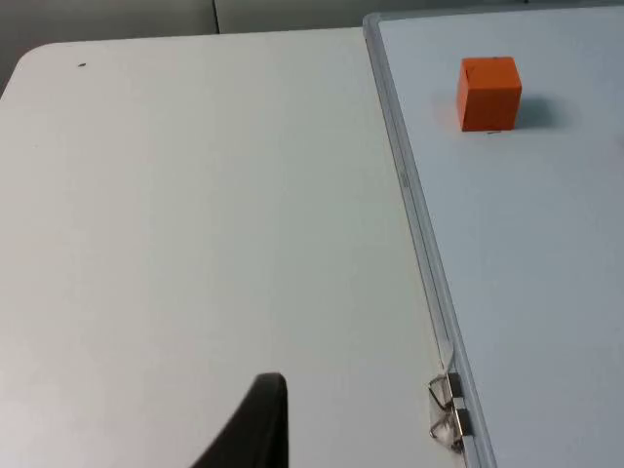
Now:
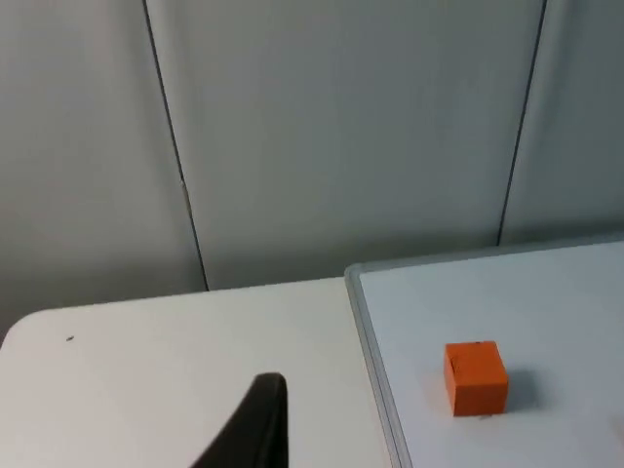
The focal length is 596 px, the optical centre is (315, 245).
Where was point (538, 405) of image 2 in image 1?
[549, 124]
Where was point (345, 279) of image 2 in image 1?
[363, 27]
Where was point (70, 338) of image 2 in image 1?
[84, 65]
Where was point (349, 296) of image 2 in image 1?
[366, 40]
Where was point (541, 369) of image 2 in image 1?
[556, 97]
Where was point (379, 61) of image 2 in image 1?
out of view
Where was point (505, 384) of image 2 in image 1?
[518, 89]
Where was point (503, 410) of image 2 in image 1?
[513, 126]
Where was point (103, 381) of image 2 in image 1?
[118, 101]
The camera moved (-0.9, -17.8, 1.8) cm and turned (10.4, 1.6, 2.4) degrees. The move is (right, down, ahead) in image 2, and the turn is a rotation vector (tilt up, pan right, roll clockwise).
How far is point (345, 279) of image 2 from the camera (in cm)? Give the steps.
In image 1: (363, 27)
Lens distortion: small
Corrected for the turn = (363, 27) rotated by (-10.4, -1.6, -2.4) degrees = (338, 142)
Parallax in y = 142 - 279 = -137 px
Pixels from centre = 142 - 245 = -103 px
Depth = (focal length * move down - pixels from centre * move ahead) / parallax = (596 * (-17.8) - (-103) * 1.8) / (-137) = (-10608.8 - (-185.4)) / (-137) = -10423.4 / (-137) = 76.1 cm
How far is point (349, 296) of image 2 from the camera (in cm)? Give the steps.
In image 1: (366, 40)
Lens distortion: small
Corrected for the turn = (366, 40) rotated by (-10.4, -1.6, -2.4) degrees = (341, 154)
Parallax in y = 154 - 296 = -142 px
Pixels from centre = 154 - 245 = -91 px
Depth = (focal length * move down - pixels from centre * move ahead) / parallax = (596 * (-17.8) - (-91) * 1.8) / (-142) = (-10608.8 - (-163.8)) / (-142) = -10445 / (-142) = 73.6 cm
